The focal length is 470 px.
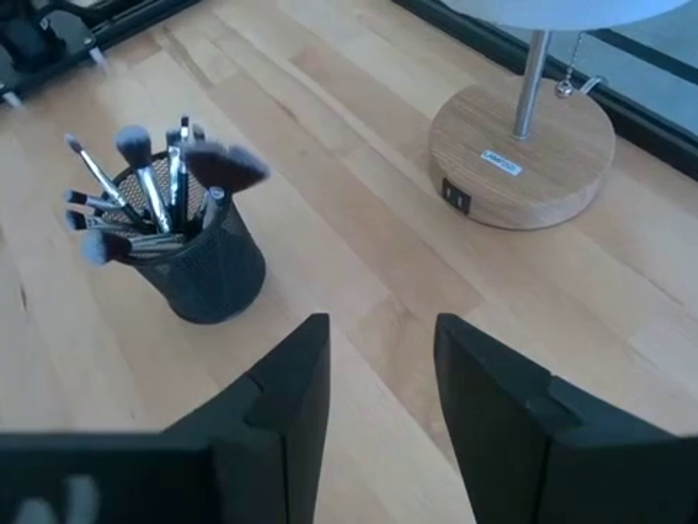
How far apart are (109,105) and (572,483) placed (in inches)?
22.85

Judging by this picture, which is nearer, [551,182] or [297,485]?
[297,485]

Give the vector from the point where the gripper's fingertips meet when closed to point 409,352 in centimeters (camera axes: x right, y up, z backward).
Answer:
(3.3, -4.5, -22.2)

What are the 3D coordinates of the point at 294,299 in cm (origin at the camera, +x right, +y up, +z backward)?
(-4.2, -2.8, -36.4)

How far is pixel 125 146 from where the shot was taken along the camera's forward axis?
0.277 metres

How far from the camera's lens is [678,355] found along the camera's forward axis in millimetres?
307

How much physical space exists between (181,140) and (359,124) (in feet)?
0.716

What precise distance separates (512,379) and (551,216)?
12.28 inches

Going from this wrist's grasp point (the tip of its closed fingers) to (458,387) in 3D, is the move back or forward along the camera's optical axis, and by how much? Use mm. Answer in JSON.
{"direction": "back", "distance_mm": 19}

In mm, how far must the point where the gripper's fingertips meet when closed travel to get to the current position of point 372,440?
216

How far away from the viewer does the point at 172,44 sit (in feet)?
1.849

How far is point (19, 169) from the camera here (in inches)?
18.89

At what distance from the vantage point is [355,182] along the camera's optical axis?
418 mm

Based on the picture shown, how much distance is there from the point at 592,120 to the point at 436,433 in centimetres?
26.9

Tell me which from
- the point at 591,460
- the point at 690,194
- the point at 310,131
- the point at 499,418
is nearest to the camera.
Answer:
the point at 591,460

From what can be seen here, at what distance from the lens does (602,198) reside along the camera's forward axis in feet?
1.231

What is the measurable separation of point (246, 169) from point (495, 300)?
0.649ft

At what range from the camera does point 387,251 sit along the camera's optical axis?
37.7 centimetres

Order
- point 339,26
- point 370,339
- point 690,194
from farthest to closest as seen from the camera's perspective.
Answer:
point 339,26 → point 690,194 → point 370,339

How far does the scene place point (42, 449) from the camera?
35 mm

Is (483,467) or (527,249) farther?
(527,249)

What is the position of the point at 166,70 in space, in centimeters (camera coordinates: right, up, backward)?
(-21.0, 22.0, -53.7)

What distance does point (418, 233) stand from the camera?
381mm

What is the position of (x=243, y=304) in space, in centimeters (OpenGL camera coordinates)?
(-8.1, -3.3, -36.2)

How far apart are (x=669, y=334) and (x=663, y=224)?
0.295 ft

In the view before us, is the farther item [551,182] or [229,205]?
[551,182]

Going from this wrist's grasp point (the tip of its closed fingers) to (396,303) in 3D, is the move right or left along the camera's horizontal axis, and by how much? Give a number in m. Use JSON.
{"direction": "right", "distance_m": 0.026}
